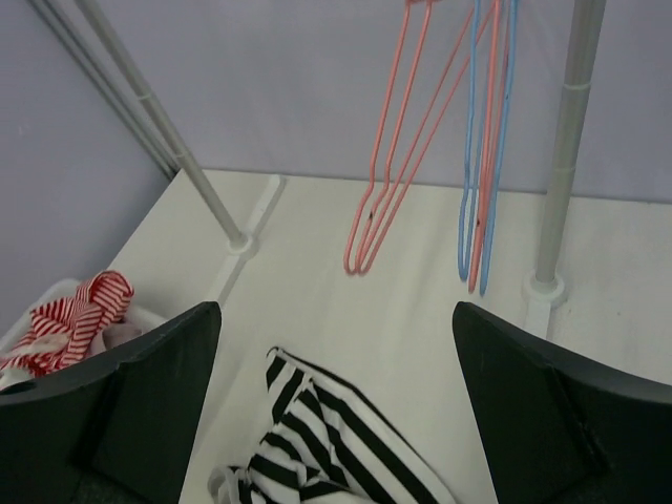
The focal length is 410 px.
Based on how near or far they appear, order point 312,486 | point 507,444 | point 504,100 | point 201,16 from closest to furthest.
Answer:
point 507,444 < point 312,486 < point 504,100 < point 201,16

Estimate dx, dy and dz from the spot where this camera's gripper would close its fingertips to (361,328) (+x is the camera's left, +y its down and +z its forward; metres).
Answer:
(-0.036, 0.094, 0.503)

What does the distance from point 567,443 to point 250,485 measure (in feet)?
1.758

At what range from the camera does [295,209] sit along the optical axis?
0.849 meters

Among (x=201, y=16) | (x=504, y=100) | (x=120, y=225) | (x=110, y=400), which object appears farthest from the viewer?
(x=120, y=225)

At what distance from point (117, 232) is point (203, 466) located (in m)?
0.603

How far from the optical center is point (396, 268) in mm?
703

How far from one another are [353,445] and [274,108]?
1.933ft

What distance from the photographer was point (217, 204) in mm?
700

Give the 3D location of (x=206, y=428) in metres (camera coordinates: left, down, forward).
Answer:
(0.202, 0.260, 0.616)

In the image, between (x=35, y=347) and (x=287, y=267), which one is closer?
(x=35, y=347)

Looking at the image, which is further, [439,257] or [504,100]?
[439,257]

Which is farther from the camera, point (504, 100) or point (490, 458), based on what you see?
point (504, 100)

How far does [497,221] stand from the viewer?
70.8cm

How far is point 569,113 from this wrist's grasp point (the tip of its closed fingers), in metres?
0.325

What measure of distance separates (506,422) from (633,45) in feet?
1.879

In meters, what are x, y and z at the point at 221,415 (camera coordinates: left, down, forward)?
(0.182, 0.242, 0.624)

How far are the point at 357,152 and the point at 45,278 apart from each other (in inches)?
26.35

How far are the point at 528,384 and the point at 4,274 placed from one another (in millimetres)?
927

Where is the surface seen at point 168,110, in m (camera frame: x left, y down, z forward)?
(0.367, -0.312, 0.873)

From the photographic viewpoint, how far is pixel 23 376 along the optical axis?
58.8 centimetres

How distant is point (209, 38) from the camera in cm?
67.9

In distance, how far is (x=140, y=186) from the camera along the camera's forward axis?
98.7cm

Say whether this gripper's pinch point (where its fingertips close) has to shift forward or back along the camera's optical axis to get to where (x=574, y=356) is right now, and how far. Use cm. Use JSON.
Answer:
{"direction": "back", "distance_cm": 5.9}

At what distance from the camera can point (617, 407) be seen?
61 mm

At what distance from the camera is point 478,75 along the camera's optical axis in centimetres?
57.7

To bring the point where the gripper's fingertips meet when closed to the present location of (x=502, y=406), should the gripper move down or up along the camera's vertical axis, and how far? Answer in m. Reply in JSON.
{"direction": "down", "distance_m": 0.019}
